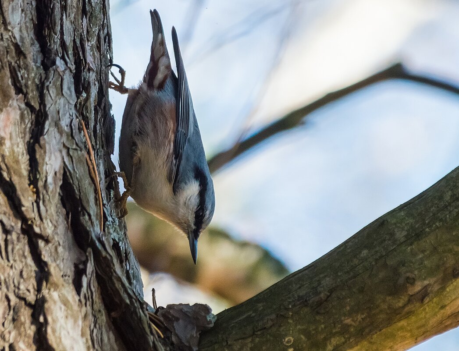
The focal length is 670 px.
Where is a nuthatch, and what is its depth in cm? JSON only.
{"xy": [166, 143], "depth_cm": 33.5}
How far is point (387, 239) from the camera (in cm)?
24.6
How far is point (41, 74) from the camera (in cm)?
23.4
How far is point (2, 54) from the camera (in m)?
0.22
